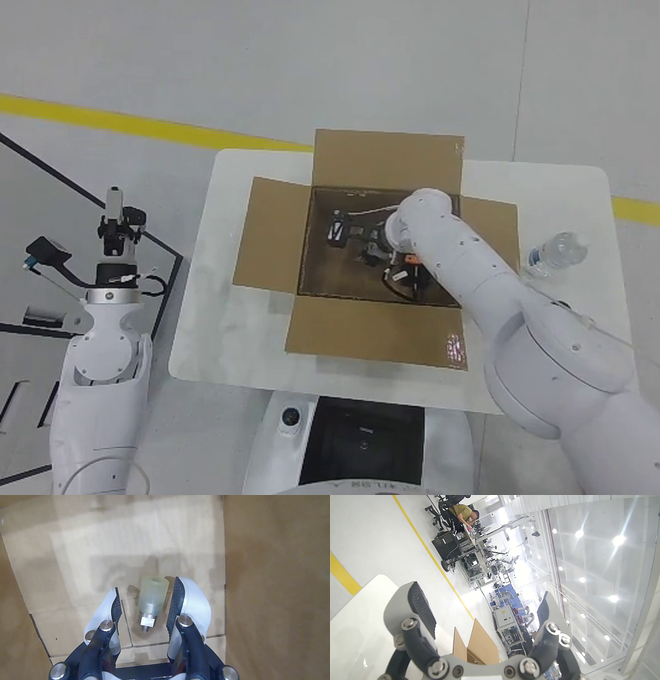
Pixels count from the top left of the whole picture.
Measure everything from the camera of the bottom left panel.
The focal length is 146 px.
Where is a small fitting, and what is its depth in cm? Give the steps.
Pixel: (151, 604)
Edges: (138, 599), (163, 605)
Apparent size = sqrt((163 - 138)**2 + (605 - 599)**2) = 26 px
Real size ~ 2.4 cm
Depth = focal length * real size / apparent size = 146 * 2.4 / 26 = 13.5 cm
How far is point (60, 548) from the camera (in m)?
0.14
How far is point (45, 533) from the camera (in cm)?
14.0
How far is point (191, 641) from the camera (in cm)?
7.8
